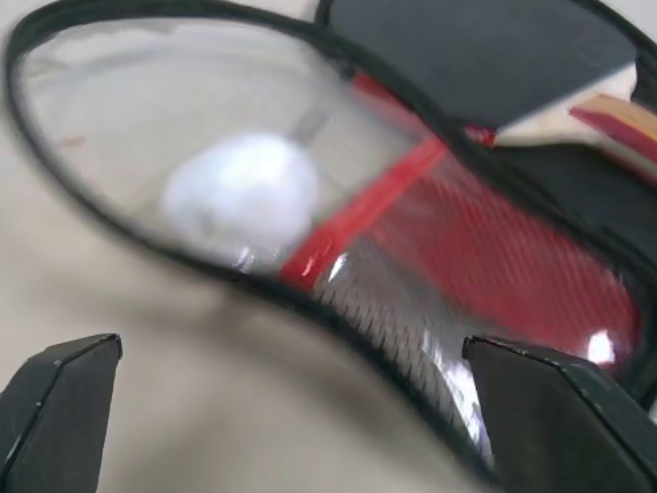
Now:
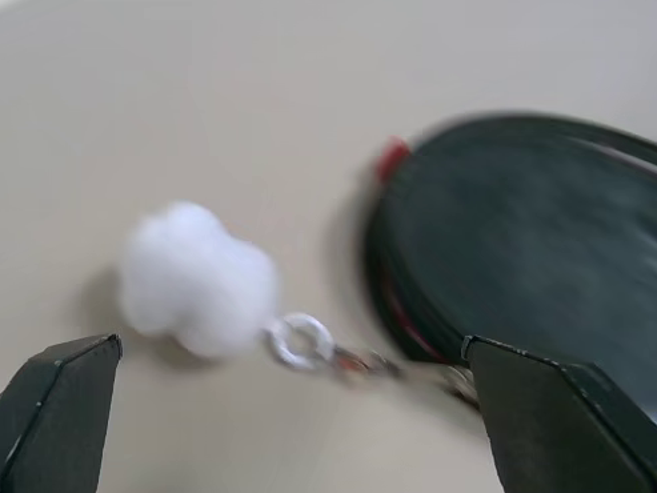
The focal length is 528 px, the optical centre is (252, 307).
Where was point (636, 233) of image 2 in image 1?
out of view
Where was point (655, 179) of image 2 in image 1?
out of view
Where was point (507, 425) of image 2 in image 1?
on the gripper
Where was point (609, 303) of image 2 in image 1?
out of view
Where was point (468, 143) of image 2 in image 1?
out of view
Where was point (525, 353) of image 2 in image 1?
on the gripper
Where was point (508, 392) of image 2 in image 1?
on the gripper
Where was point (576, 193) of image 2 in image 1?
out of view
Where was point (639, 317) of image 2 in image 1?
out of view
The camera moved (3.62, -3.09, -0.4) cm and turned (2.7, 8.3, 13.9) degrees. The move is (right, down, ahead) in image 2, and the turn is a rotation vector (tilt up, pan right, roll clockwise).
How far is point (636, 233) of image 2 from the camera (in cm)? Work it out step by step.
Same point in image 1: out of view, so can't triangulate
Depth ≈ 23.5 cm
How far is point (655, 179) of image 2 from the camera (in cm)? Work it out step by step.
Same point in image 1: out of view, so can't triangulate
Depth ≈ 25.4 cm
